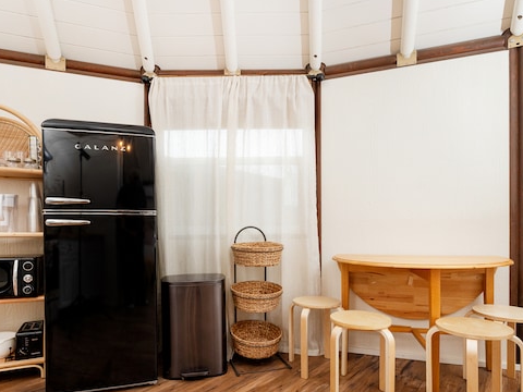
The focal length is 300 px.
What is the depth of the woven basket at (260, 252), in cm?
211.3
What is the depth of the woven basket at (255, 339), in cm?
226.8
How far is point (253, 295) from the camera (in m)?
2.113
